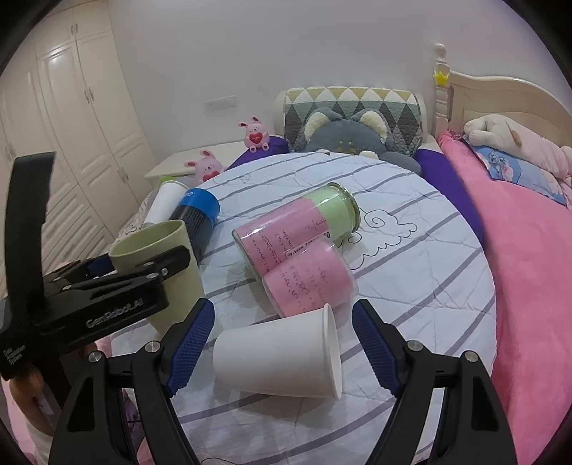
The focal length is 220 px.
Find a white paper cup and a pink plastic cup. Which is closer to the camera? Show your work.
White paper cup: pixel (290, 356), depth ≈ 12.1 cm
Pink plastic cup: pixel (316, 277), depth ≈ 17.2 cm
Compare the depths: 12.1 < 17.2
Closer to the camera: white paper cup
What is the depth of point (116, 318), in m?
0.084
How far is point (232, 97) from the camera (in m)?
1.142
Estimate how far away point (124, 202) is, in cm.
154.6
